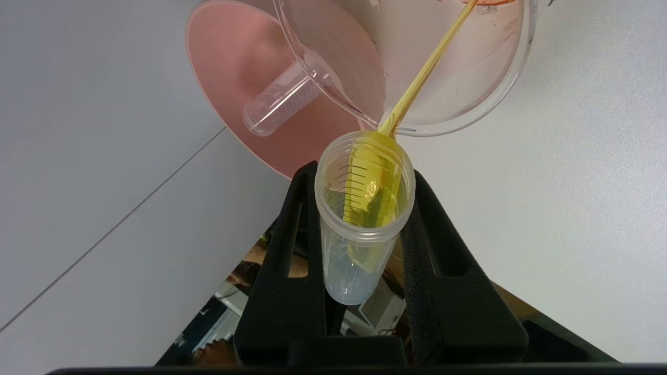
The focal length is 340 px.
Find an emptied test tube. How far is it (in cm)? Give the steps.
Location: (293, 90)
Endpoints: (266, 88), (291, 116)
Apparent size = √((291 - 266)² + (116 - 88)²) = 38 px
True size ≈ 2.8 cm
Distance from the camera = focal length · true size / apparent size = 340 · 2.8 / 38 = 25.1 cm
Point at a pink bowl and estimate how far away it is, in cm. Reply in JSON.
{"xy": [239, 52], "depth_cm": 25.8}
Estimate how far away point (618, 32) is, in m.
0.15
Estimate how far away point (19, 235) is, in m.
0.27
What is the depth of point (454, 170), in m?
0.28
